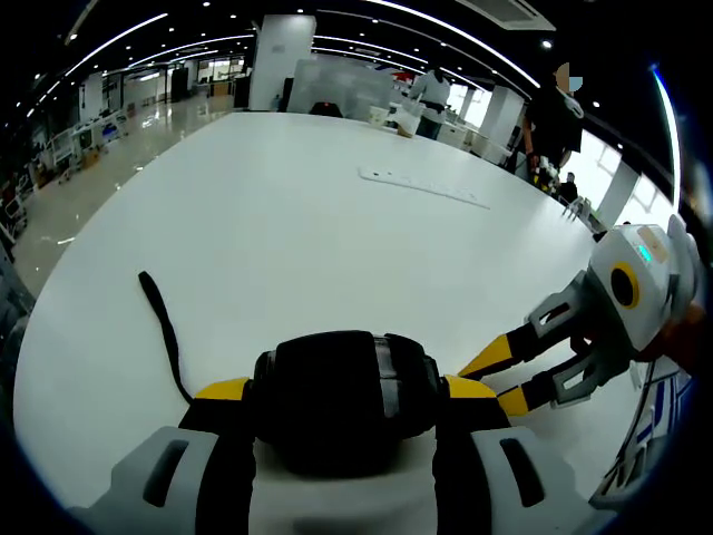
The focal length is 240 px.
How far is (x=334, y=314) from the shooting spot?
191mm

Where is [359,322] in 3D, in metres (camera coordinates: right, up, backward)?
(0.007, -0.042, -0.191)

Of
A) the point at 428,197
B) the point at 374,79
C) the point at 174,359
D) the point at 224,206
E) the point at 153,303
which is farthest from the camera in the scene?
the point at 374,79

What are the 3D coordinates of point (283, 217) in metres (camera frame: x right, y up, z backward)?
(-0.079, 0.063, -0.267)

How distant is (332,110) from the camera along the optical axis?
84.9 cm

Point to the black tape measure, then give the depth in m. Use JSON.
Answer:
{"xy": [334, 373], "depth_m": 0.074}

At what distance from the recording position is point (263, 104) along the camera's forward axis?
159.64 inches

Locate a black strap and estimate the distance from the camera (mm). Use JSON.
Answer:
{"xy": [163, 323], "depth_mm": 140}

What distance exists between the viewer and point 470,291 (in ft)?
0.806

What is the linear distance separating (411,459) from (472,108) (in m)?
7.018

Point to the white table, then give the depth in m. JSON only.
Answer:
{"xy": [280, 202], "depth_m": 0.289}

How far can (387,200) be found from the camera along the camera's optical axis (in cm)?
34.9

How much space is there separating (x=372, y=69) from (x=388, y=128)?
34.3 centimetres

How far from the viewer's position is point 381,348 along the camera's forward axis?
8.3cm

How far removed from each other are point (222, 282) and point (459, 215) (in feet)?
1.238

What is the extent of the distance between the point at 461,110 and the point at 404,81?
1.719 m

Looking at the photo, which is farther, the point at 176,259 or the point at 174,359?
the point at 176,259

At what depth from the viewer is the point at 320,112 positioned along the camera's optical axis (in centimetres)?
84.5

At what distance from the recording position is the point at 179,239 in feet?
0.692

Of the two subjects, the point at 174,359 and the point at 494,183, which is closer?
the point at 174,359
